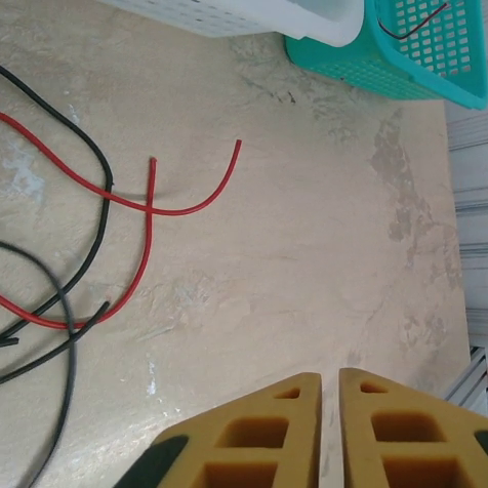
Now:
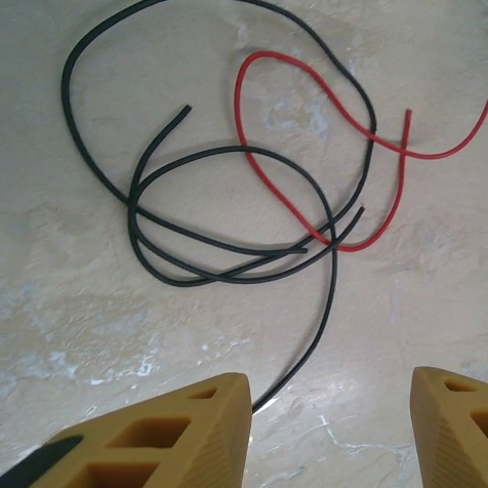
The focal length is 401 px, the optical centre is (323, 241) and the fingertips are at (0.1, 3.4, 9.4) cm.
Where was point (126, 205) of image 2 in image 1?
out of view
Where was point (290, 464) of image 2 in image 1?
out of view
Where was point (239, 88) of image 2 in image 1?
out of view
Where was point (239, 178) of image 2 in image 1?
out of view
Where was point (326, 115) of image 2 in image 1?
[39, 171]
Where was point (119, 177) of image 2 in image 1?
out of view
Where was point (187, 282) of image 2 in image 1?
out of view
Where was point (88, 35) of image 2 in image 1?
out of view
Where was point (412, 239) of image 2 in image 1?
[170, 298]
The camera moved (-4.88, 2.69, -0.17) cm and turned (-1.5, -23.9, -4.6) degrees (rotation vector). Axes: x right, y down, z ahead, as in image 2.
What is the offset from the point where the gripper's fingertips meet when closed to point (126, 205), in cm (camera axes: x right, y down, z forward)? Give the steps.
Same point in image 1: out of view, so can't triangulate
Depth ≈ 19.0 cm
Right of the camera ≈ -9.5 cm
Down from the camera ≈ -1.7 cm
Offset = (right, down, depth) - fingertips = (-9.5, -1.7, 19.0) - (0.1, 3.4, 9.4) = (-9.6, -5.1, 9.6) cm
Between the fingers? no
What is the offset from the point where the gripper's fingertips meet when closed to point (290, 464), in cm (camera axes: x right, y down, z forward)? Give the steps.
Same point in image 1: out of view, so can't triangulate
Depth ≈ 23.1 cm
Right of the camera ≈ -1.9 cm
Down from the camera ≈ 13.0 cm
Offset = (right, down, depth) - fingertips = (-1.9, 13.0, 23.1) - (0.1, 3.4, 9.4) = (-2.0, 9.6, 13.7) cm
Between the fingers? no
